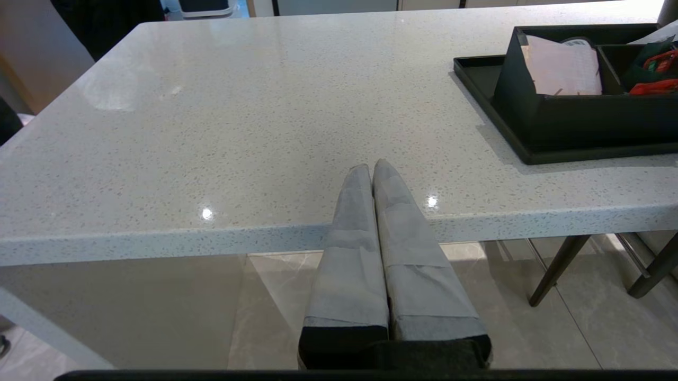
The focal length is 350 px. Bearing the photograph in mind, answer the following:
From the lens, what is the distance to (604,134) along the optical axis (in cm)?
36.9

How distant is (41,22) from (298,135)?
2.00 metres

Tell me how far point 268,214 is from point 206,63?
0.38m

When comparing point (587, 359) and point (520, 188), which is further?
point (587, 359)

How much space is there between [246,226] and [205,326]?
0.73 m

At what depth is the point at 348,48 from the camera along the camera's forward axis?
0.60m

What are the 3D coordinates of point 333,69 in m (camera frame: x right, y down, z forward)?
(-0.009, -0.201, 0.545)

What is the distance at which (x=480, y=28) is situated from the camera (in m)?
0.67

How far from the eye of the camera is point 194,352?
32.79 inches

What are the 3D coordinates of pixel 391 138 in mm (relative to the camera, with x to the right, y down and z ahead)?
(62, -67, 408)

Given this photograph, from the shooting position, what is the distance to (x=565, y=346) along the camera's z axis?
1055 mm

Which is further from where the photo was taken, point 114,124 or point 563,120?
point 114,124

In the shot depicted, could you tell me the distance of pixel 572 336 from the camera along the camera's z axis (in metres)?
1.08

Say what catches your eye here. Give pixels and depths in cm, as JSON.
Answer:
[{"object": "sachet", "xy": [562, 71], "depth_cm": 36.2}]

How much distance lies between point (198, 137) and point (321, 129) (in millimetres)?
148

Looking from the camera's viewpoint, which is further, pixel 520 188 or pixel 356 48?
pixel 356 48

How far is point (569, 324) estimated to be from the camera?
110.2 cm

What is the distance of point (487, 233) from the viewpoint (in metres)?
0.33
